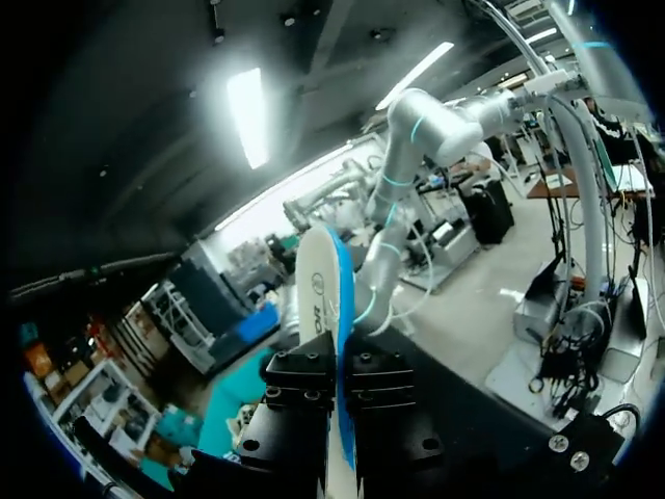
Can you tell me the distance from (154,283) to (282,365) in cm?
552.5

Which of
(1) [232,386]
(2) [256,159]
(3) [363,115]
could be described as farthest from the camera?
(3) [363,115]

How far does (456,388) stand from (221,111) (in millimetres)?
3088

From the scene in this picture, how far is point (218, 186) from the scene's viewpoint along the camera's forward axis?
149.29 inches

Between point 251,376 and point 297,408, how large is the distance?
30.88 inches

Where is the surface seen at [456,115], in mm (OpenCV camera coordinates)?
(225, -265, 311)

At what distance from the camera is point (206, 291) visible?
161.0 cm

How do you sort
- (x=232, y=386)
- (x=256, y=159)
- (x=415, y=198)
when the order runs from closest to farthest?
(x=232, y=386) < (x=415, y=198) < (x=256, y=159)

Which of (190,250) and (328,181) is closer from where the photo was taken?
(328,181)

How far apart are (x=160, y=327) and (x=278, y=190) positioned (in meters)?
3.926

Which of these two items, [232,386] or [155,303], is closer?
[232,386]

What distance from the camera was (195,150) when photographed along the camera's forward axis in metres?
2.314

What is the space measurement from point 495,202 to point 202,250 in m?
5.591

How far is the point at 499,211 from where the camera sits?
1663mm

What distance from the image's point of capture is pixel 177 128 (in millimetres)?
1680

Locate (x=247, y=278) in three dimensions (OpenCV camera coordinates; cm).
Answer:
(-211.5, 53.9, 483.4)

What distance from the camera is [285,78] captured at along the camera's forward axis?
1.995 metres

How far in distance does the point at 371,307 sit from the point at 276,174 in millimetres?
4855

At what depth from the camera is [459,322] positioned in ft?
4.358

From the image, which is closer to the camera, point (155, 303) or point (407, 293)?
point (407, 293)

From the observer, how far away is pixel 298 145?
4.371 m

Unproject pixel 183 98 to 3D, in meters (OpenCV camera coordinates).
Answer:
(-1.554, -1.575, 1.350)

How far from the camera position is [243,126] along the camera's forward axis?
185.5cm
